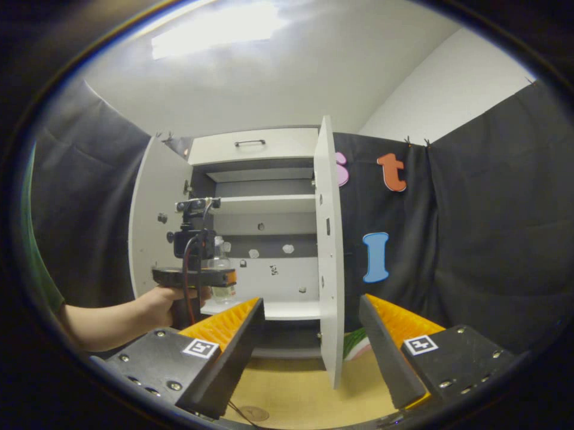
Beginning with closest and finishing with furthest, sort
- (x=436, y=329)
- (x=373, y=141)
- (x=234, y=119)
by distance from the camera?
(x=436, y=329) < (x=373, y=141) < (x=234, y=119)

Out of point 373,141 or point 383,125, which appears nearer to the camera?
point 373,141

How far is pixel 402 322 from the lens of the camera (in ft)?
0.280

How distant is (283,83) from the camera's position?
1.561 meters

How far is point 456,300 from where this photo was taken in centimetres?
66.5

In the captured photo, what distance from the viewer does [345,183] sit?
99.3 cm

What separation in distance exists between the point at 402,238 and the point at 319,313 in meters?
0.700

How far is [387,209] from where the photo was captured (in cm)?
96.8

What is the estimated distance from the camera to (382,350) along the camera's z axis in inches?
2.82

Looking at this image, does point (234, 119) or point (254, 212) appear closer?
point (254, 212)

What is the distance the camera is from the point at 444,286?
78.8 centimetres

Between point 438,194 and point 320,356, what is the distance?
121.3cm

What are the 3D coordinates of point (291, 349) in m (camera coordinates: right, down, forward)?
(-0.002, 0.631, 0.611)

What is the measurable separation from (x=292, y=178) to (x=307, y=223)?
0.257 m

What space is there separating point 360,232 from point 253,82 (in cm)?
191.7

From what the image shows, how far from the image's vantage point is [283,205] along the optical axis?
0.740 metres

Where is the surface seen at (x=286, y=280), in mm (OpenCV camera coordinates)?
(-7, 349, 856)

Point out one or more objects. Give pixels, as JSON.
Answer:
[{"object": "bottle", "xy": [220, 262]}, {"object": "wooden table", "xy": [296, 394]}, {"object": "small round disc", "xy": [253, 412]}]
